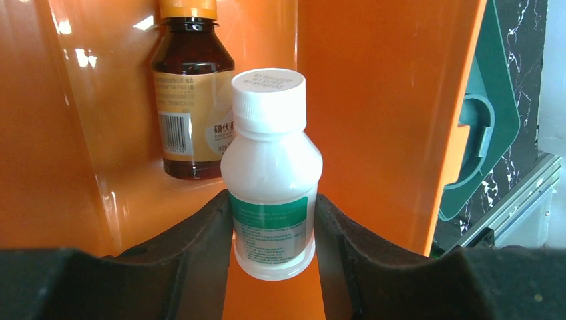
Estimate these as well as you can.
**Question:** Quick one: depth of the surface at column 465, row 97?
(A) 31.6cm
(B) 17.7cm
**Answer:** A

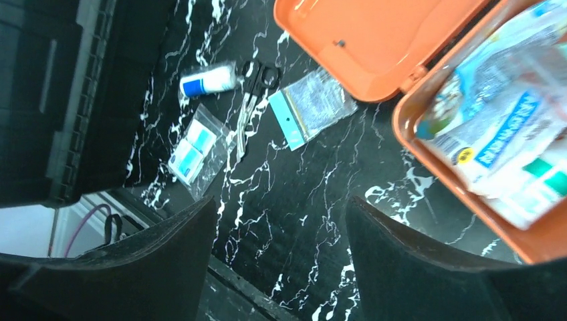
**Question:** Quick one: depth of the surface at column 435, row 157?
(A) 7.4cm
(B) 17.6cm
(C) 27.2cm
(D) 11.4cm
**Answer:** C

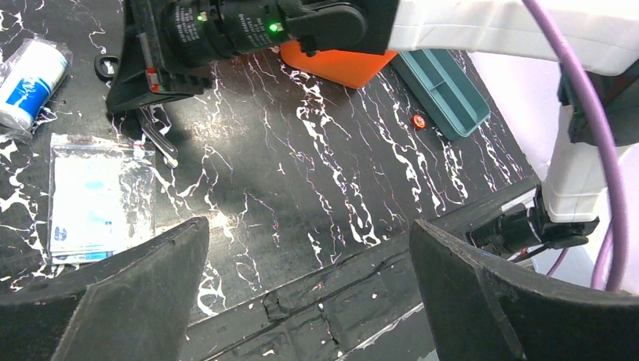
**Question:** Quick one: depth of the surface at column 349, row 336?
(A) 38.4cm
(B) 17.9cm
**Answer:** A

